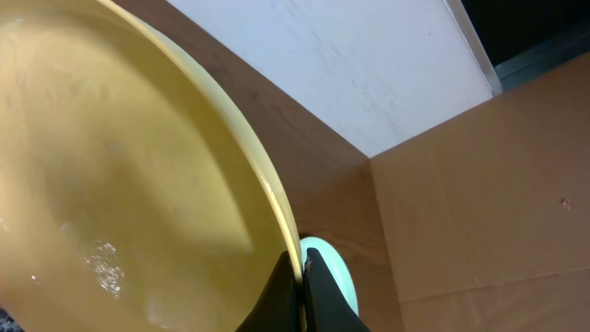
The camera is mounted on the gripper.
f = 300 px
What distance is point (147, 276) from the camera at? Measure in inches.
approximately 5.5 inches
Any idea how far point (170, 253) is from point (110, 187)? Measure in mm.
approximately 40 millimeters
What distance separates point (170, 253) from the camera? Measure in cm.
approximately 13.5 centimeters
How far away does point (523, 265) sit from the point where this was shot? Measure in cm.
approximately 61.0 centimeters
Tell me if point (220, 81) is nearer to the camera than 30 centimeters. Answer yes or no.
no
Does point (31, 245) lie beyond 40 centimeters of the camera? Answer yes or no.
no
